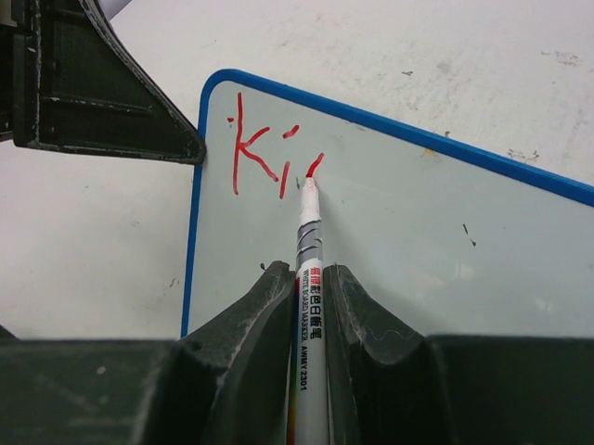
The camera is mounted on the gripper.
<question>Point (462, 303) and point (533, 102): how much farther off is the second one?
(1) 18 inches (2) 4 inches (3) 8 inches</question>
<answer>(3)</answer>
<question>Work out how far point (260, 179) is from the camera's viewpoint.
(1) 9 inches (2) 18 inches</question>
<answer>(1)</answer>
<question>what's the gap in depth from point (213, 329) to point (591, 57)
(1) 12 inches (2) 7 inches</question>
<answer>(1)</answer>
<question>From where this photo was taken, how far away is point (400, 98)?
(1) 10 inches (2) 16 inches</question>
<answer>(2)</answer>
<question>distance camera point (567, 130)
(1) 28 inches (2) 7 inches (3) 56 inches (4) 14 inches</question>
<answer>(4)</answer>
<question>what's the real distance point (260, 179) to point (533, 102)
(1) 12 inches (2) 18 inches</question>
<answer>(1)</answer>
<question>Please determine how far apart point (462, 303) and point (400, 98) are.
(1) 8 inches (2) 12 inches</question>
<answer>(2)</answer>
